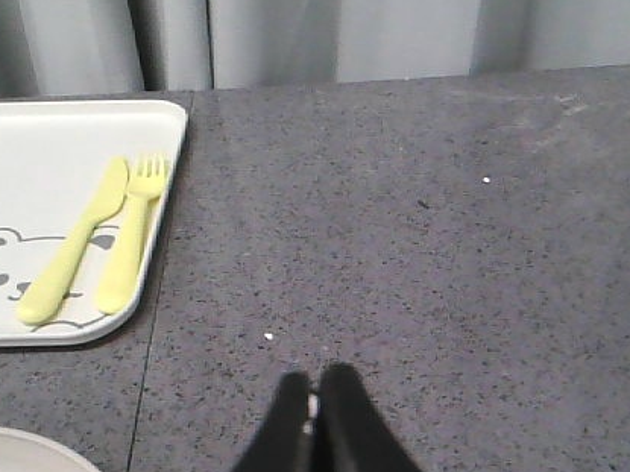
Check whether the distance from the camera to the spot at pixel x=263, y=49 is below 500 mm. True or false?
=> false
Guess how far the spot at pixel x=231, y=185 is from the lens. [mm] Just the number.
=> 525
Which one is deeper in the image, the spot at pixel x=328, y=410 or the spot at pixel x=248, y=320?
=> spot at pixel x=248, y=320
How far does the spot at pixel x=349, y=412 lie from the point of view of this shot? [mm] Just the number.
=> 97
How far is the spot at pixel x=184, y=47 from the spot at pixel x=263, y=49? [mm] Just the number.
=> 68
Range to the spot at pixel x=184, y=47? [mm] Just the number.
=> 631
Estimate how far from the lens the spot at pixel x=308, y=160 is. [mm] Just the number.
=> 551
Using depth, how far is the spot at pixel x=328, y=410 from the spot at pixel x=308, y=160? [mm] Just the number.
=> 460
